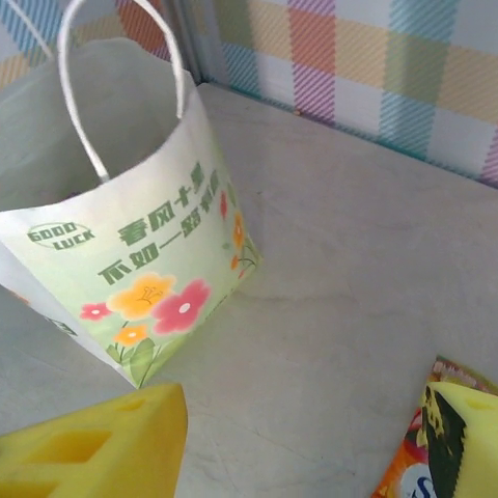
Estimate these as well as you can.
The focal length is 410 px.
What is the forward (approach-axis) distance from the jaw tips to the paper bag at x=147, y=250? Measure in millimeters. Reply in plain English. Estimated 204 mm.
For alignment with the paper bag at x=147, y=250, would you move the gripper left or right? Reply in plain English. The answer is left.
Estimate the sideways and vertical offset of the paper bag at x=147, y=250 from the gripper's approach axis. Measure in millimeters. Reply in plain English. Move the gripper 114 mm left and 62 mm down.
